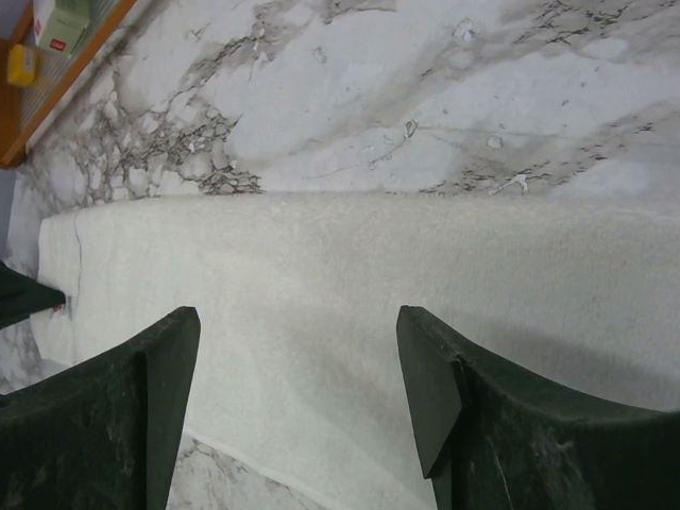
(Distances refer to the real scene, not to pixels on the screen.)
Point (60, 35) and point (39, 324) sit about 12 inches from each other.
Point (464, 470) and point (457, 324) sit about 4 inches from each other.
Point (123, 461) and point (533, 120) sit about 7 inches from each other.
Relative to the camera, point (123, 461) sits at a depth of 3 inches.
Point (457, 324) lies at roughly 7 inches from the camera.
Behind point (507, 487), at a greater camera distance, sits point (60, 35), by 15 inches.
Point (464, 470) has a depth from the camera of 3 inches.
